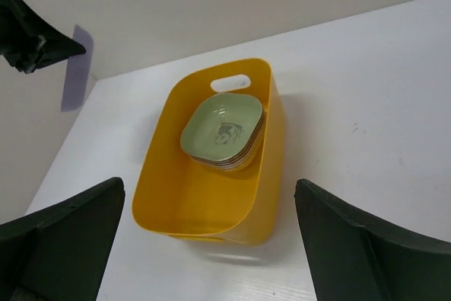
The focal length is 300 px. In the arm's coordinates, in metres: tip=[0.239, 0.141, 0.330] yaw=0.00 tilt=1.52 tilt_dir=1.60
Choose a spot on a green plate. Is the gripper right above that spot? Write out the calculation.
Green plate: pixel (218, 130)
Where the gripper would land: (332, 296)
Error right in the image ~ -0.143 m
Error up in the image ~ 0.295 m
Image right, in the arm's axes = (cos(yaw), sin(yaw)) = (cos(0.00), sin(0.00)) = (1.000, 0.000)
Image up, in the arm's axes = (-sin(yaw), cos(yaw)) = (0.000, 1.000)
Move = error right * image right + error up * image up = -0.143 * (1.000, 0.000) + 0.295 * (0.000, 1.000) = (-0.143, 0.295) m
Target = tip + move = (0.239, 0.141) + (-0.143, 0.295) = (0.096, 0.436) m
Distance to move = sqrt((-0.143)**2 + 0.295**2) = 0.328 m
Lined up (within 0.02 m)? 0.328 >= 0.02, so no
